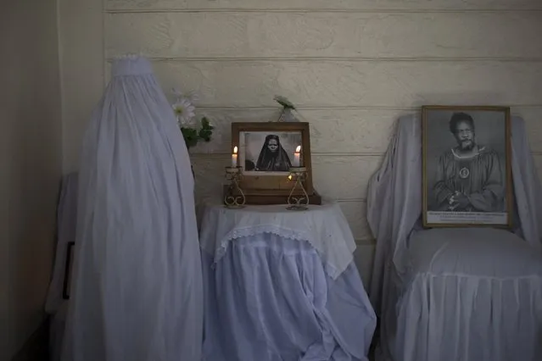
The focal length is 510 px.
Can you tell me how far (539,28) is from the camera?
2.67 m

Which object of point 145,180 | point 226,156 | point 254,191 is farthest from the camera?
point 226,156

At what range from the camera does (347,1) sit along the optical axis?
104 inches

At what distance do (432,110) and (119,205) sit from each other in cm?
161

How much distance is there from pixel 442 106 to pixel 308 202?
933 mm

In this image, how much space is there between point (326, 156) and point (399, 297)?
2.68 ft

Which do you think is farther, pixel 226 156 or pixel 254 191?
pixel 226 156

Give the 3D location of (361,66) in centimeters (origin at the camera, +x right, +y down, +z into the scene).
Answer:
(47, -59, 266)

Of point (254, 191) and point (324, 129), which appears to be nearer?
point (254, 191)

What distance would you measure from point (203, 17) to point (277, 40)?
39 centimetres

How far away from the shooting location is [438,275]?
2.12 m

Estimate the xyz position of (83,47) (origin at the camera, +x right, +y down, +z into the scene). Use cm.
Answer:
(-95, -67, 260)

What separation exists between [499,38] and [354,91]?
0.80 metres

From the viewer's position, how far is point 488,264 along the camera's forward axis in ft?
6.87

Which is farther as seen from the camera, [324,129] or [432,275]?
[324,129]

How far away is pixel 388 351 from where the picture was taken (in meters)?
2.35

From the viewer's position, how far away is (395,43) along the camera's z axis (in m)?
2.66

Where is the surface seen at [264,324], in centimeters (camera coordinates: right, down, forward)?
(-3, 59, 212)

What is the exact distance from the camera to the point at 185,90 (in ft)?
8.70

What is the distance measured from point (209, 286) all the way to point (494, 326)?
1.19 meters

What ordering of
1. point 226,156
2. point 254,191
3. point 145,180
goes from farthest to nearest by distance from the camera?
point 226,156
point 254,191
point 145,180

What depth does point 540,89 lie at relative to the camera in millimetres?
2695

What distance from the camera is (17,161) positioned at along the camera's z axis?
6.80ft
